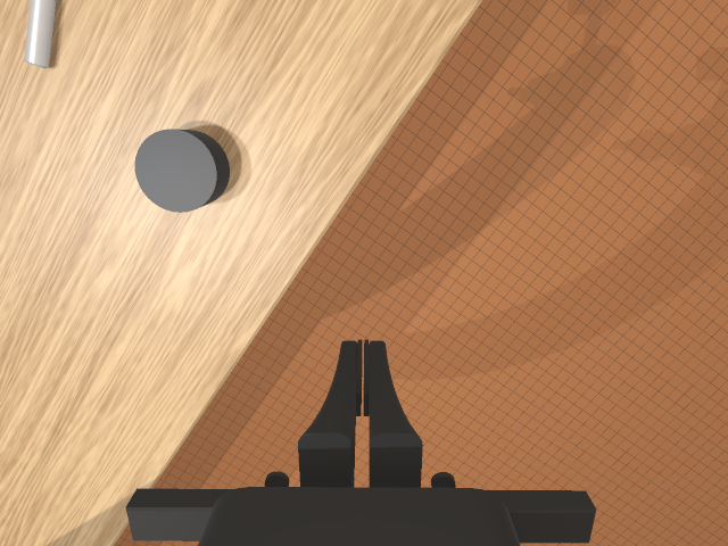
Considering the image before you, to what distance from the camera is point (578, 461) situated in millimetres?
1395

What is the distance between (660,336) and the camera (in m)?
1.276

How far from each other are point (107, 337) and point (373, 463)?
0.252 meters

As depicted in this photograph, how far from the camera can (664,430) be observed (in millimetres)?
1363

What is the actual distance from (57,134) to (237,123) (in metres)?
0.101

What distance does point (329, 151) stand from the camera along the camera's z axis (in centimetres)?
25.7

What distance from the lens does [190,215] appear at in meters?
0.267

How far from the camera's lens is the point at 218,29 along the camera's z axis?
239 millimetres

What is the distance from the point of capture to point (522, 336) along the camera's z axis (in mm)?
1278

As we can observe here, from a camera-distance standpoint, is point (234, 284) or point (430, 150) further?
point (430, 150)

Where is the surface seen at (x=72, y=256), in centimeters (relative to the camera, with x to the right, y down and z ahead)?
(-17.5, -1.0, 27.5)

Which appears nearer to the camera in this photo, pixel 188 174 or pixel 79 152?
pixel 188 174

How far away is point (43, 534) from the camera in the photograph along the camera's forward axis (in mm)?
335

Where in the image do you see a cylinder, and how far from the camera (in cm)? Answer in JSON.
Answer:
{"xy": [181, 170], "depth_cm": 23.6}

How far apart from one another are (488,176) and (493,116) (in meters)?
0.144

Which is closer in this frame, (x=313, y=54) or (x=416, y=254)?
(x=313, y=54)

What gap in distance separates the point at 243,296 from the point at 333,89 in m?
0.132

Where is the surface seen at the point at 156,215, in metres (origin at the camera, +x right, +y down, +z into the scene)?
(-0.121, -0.034, 0.268)
